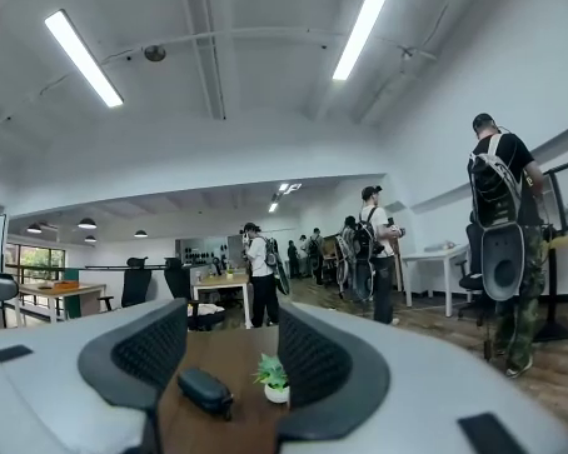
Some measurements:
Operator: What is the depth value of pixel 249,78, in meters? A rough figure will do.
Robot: Around 2.20 meters.
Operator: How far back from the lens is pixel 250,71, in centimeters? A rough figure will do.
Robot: Around 209 centimeters.
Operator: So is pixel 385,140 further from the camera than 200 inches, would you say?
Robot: No
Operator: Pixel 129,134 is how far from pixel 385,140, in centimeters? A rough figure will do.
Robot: ~469 centimeters
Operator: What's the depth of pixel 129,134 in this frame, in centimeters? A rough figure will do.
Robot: 235 centimeters, roughly.
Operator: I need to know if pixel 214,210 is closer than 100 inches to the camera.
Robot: No
